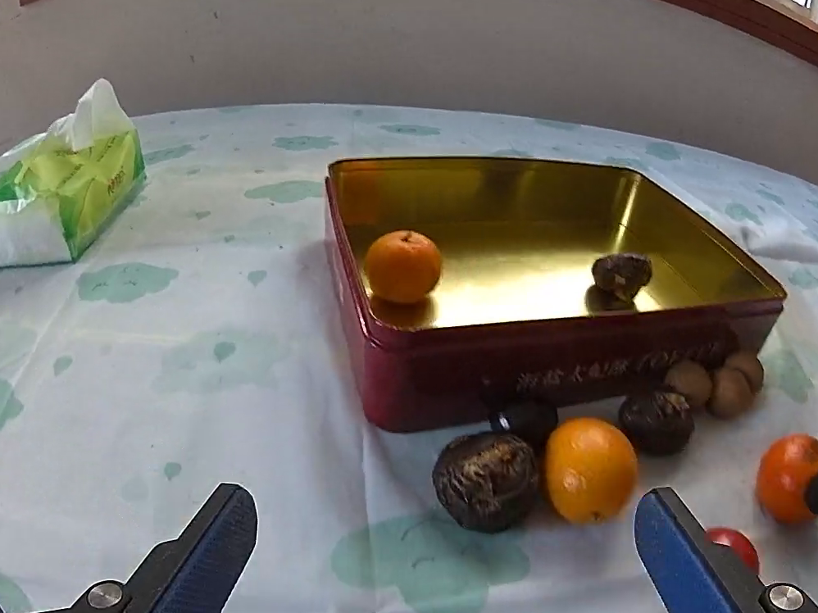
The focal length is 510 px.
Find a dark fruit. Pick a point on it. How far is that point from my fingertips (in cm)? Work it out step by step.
Where the fingertips would meet: at (443, 479), depth ≈ 13.1 cm
Dark fruit: at (484, 475), depth ≈ 16.4 cm
Forward = object depth - fingertip depth = 16.4 - 13.1 = 3.3 cm
Right of the fingertips ≈ 1.4 cm
Down from the fingertips ≈ 0.8 cm
Distance = sqrt(forward^2 + right^2 + down^2) = sqrt(3.3^2 + 1.4^2 + 0.8^2) = 3.7 cm
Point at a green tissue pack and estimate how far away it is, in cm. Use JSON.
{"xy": [74, 176], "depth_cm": 26.5}
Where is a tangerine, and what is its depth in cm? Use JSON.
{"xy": [589, 465], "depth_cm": 16.4}
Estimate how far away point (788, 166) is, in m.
0.79
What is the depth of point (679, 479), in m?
0.20
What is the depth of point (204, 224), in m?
0.32
